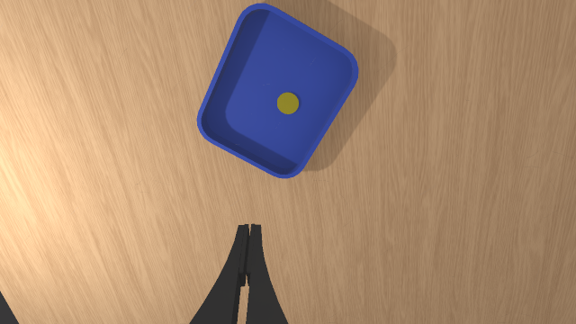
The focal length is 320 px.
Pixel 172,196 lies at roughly 451mm from the camera.
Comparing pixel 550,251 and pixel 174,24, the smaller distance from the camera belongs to pixel 174,24.
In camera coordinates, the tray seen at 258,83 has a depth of 375mm.
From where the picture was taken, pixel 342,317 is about 503mm away.
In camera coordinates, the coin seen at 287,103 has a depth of 379mm.
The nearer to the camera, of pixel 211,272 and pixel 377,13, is pixel 377,13.
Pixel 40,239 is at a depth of 507mm.
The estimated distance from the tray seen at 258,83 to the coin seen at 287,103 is 41mm.
